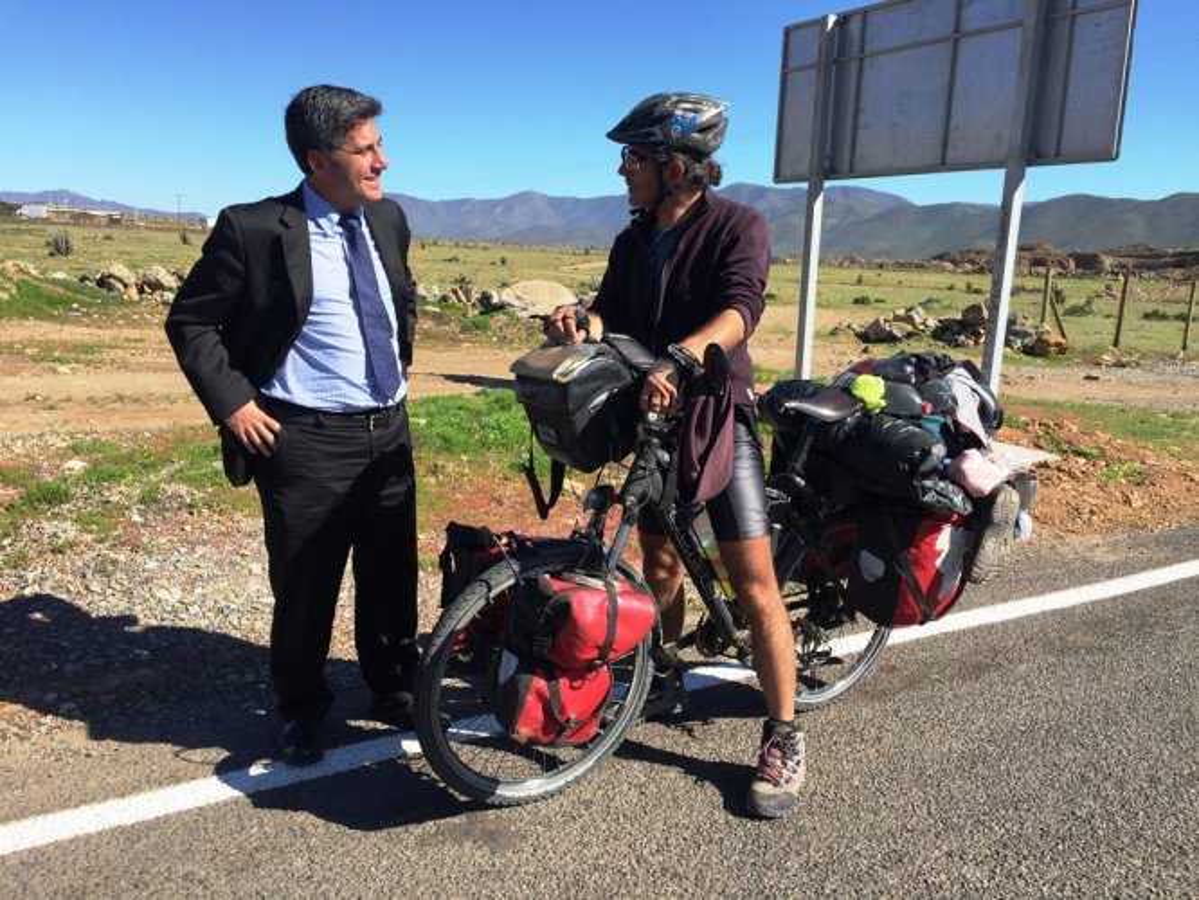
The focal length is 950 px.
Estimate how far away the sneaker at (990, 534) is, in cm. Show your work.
Opposite edges: (1002, 484), (984, 581)
Actual span across the line of sight ≈ 34.5 cm
Apparent span = sqrt((1002 - 984)^2 + (581 - 484)^2) = 99 px
Depth = focal length * actual span / apparent span = 950 * 34.5 / 99 = 331.1 cm
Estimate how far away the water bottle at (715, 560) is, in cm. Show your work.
Opposite edges: (698, 514), (726, 599)
Actual span across the line of sight ≈ 31.9 cm
Apparent span = sqrt((726 - 698)^2 + (599 - 514)^2) = 89 px
Depth = focal length * actual span / apparent span = 950 * 31.9 / 89 = 340.5 cm
